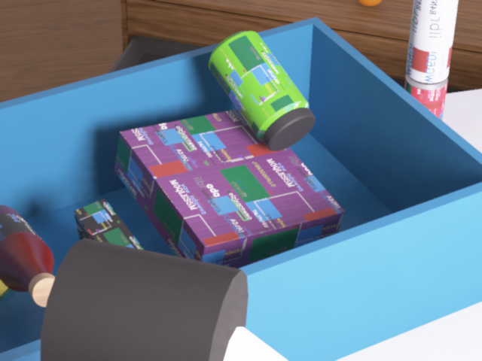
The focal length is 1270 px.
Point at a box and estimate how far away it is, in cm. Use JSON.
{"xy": [224, 190], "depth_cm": 142.4}
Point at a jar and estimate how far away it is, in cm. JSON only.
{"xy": [261, 90], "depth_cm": 146.2}
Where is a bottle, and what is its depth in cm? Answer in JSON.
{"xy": [24, 257], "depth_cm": 129.9}
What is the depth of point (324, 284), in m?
1.301
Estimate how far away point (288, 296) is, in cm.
128.3
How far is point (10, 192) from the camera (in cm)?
153.1
